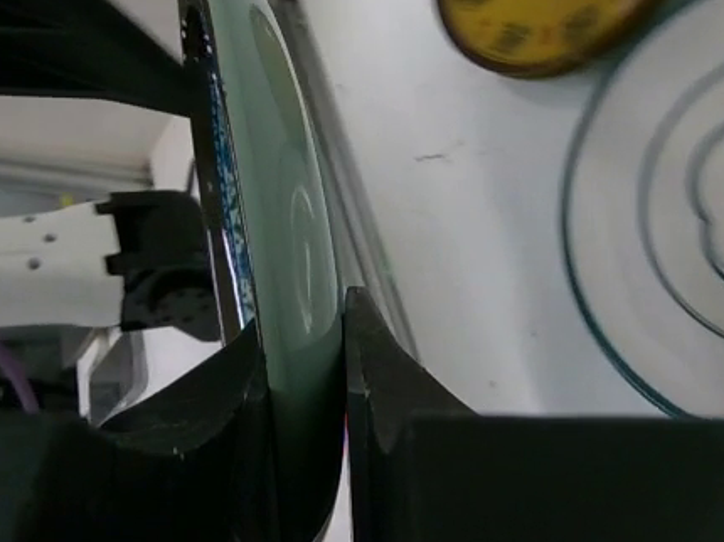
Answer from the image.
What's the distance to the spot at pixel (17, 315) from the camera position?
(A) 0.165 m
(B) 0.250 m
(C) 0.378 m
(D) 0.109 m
C
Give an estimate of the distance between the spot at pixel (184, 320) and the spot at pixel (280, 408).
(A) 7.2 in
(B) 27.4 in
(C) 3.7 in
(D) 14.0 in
D
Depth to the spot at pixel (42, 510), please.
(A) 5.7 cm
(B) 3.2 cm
B
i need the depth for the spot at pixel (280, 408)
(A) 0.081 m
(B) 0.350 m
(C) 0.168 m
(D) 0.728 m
A
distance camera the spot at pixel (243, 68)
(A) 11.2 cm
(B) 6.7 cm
A
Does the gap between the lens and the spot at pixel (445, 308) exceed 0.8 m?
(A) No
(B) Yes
A
